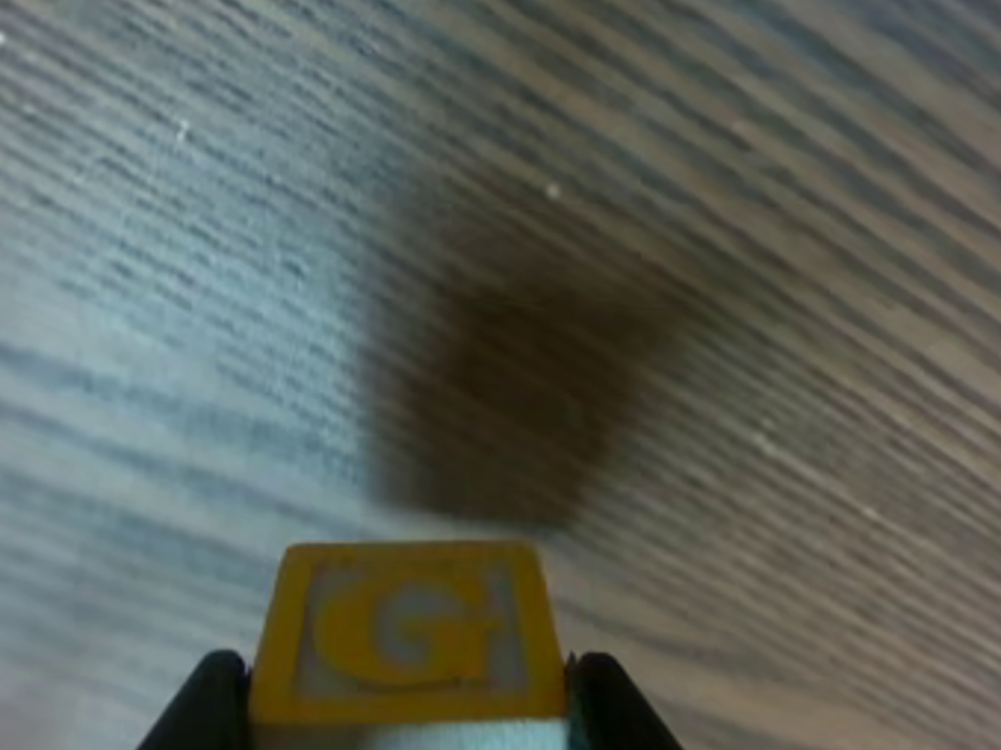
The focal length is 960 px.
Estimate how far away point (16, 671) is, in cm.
16.2
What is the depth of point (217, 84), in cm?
10.7
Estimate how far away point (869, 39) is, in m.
0.098
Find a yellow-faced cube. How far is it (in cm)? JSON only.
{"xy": [408, 665], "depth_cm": 8.8}
